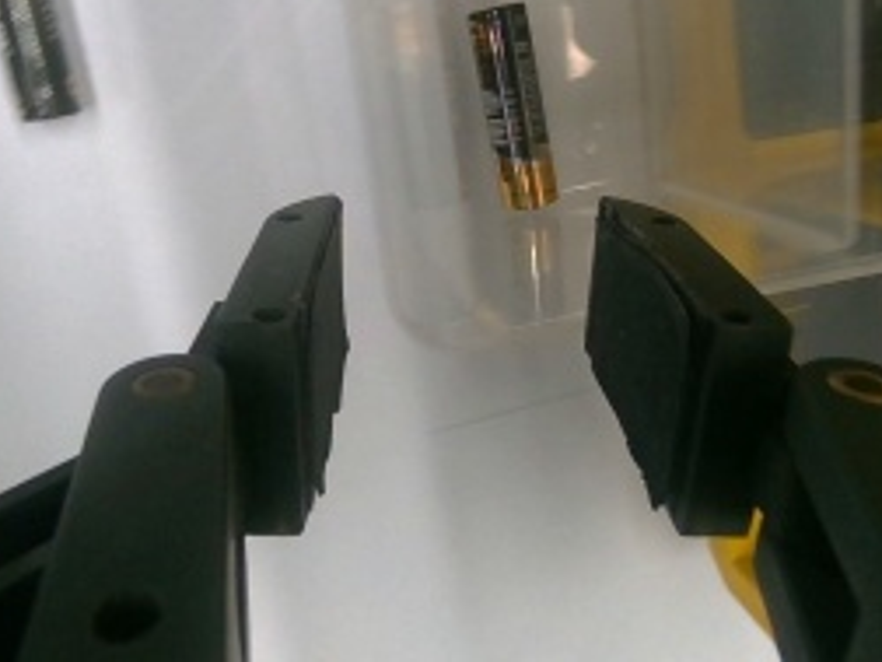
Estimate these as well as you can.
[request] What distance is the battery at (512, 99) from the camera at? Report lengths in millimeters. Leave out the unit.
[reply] 191
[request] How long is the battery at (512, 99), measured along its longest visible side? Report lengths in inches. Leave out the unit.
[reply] 2.0
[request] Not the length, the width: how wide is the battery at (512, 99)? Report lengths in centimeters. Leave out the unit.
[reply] 1.4
